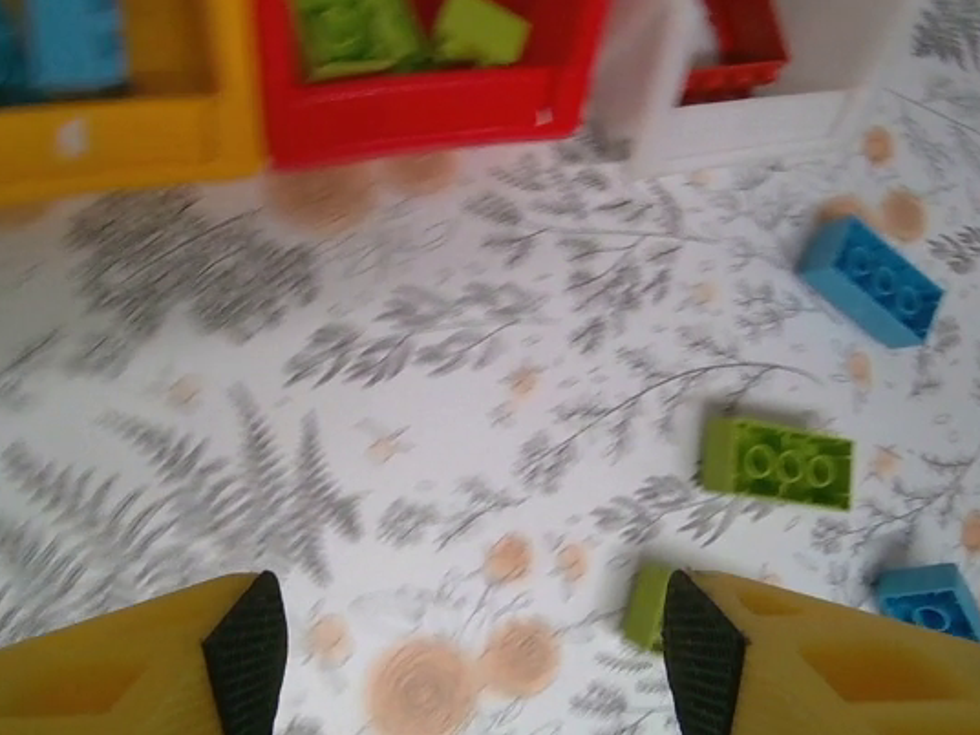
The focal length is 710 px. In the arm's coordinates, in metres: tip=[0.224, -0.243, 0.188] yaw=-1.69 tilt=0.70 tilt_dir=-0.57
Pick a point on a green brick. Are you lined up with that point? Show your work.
Green brick: at (648, 604)
Going straight down, the gripper lands at: (308, 518)
Error right in the image: about 0.129 m
Error up in the image: about -0.038 m
Image right, in the arm's axes = (cos(yaw), sin(yaw)) = (cos(-1.69), sin(-1.69)) = (-0.119, -0.993)
Image up, in the arm's axes = (-sin(yaw), cos(yaw)) = (0.993, -0.119)
Move = error right * image right + error up * image up = 0.129 * (-0.119, -0.993) + (-0.038) * (0.993, -0.119) = (-0.053, -0.124) m
Target = tip + move = (0.224, -0.243) + (-0.053, -0.124) = (0.171, -0.367) m
Distance to move = sqrt((-0.053)^2 + (-0.124)^2) = 0.135 m
Lined up (within 0.02 m)? 0.135 >= 0.02, so no
